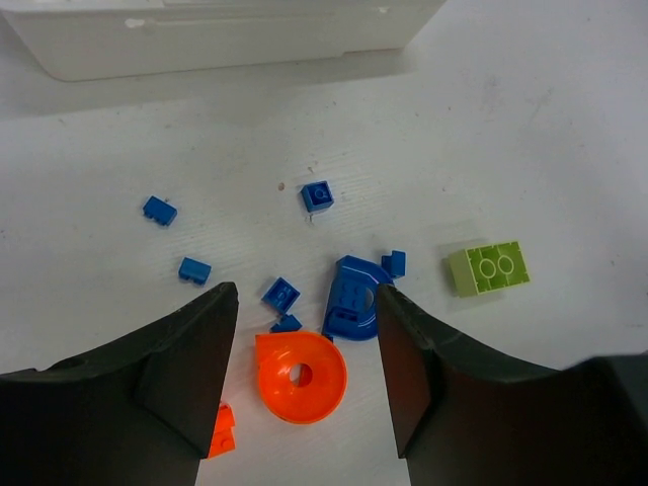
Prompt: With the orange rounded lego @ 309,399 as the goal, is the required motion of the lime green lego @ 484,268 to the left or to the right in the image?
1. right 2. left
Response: 2

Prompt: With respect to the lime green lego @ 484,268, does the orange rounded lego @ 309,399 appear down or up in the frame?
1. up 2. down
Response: 2

